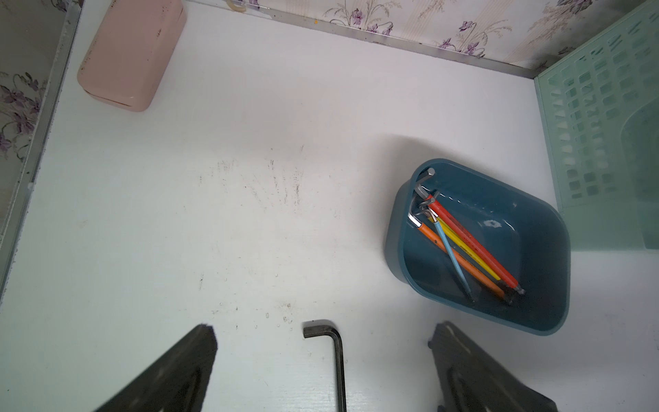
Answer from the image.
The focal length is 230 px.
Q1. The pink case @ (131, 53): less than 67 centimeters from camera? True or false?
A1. true

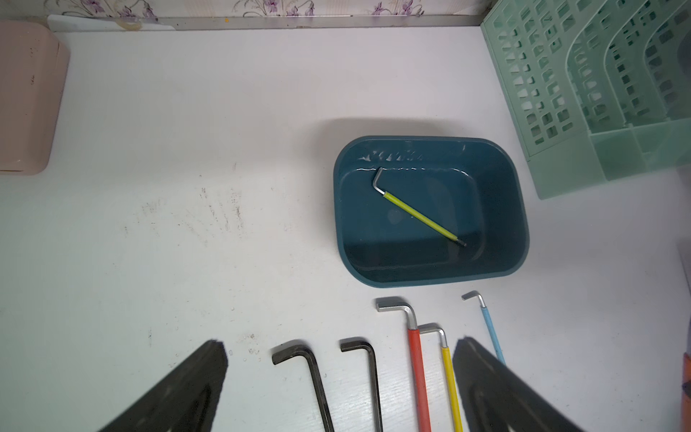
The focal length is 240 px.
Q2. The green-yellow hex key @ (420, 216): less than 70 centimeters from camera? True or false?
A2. true

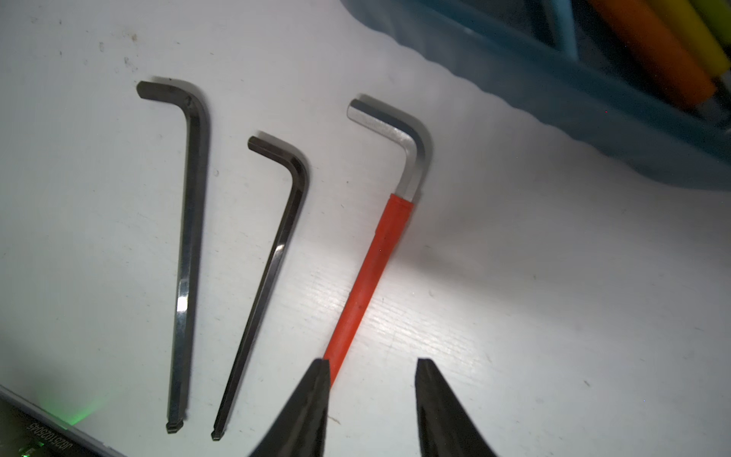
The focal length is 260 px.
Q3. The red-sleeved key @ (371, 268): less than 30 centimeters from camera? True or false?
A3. true

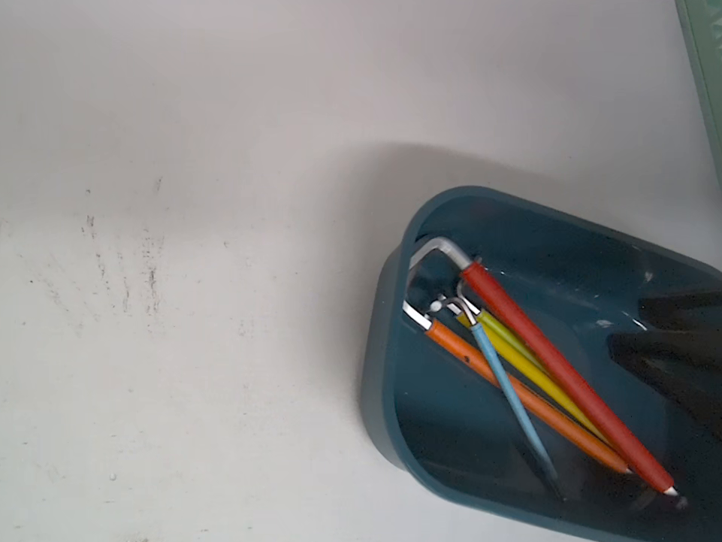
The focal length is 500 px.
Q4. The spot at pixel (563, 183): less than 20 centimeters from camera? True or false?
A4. false

